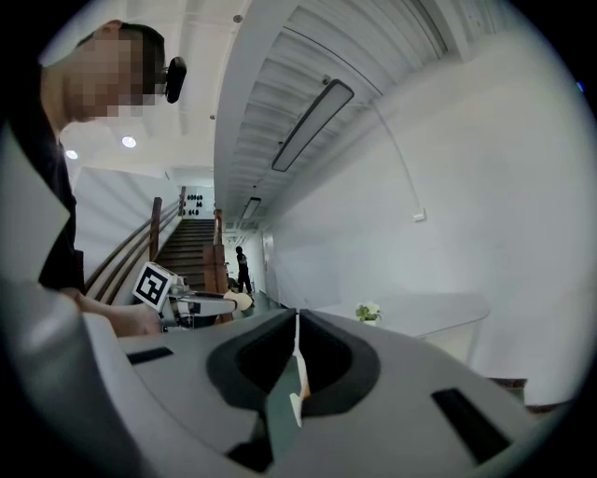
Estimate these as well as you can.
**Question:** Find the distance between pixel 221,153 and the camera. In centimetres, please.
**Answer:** 134.0 cm

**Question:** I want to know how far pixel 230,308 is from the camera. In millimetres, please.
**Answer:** 243 mm

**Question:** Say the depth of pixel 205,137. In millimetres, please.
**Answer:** 3845 mm

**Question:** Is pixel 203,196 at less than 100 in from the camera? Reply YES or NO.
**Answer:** NO

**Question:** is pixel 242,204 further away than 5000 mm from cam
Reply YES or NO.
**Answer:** NO

